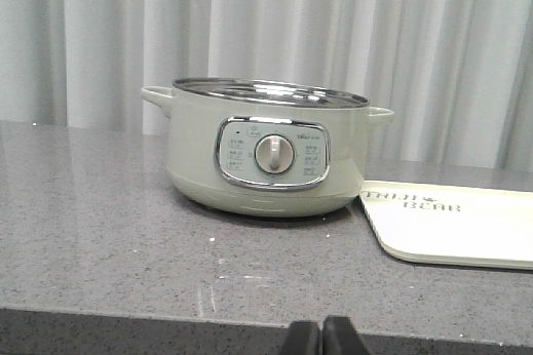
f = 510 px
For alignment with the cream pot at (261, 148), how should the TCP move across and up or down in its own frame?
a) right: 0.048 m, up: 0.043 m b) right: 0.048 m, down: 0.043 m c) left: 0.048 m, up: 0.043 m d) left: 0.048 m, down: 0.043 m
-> d
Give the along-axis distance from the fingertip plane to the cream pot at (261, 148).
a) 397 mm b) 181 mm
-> a
